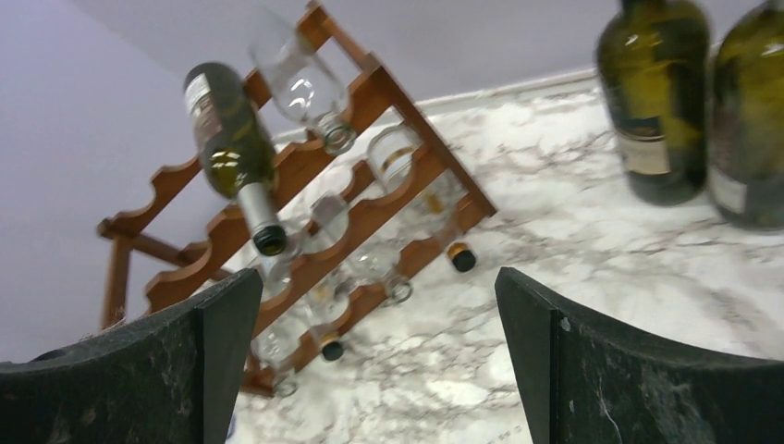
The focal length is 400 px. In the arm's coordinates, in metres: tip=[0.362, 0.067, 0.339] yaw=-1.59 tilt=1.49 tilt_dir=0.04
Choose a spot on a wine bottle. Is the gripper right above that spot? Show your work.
Wine bottle: pixel (747, 142)
Going straight down, the gripper lands at: (575, 409)
Offset right in the picture: about 0.178 m
Offset up in the picture: about 0.135 m
Picture right, in the arm's axes = (cos(yaw), sin(yaw)) = (cos(-1.59), sin(-1.59)) = (-0.019, -1.000)
Picture up, in the arm's axes = (-sin(yaw), cos(yaw)) = (1.000, -0.019)
Move = offset right * picture right + offset up * picture up = 0.178 * (-0.019, -1.000) + 0.135 * (1.000, -0.019) = (0.132, -0.181) m
New position = tip + move = (0.362, 0.067) + (0.132, -0.181) = (0.494, -0.114) m
Length of the move = sqrt(0.132^2 + (-0.181)^2) = 0.224 m
Lined up (within 0.02 m)? 0.224 >= 0.02, so no
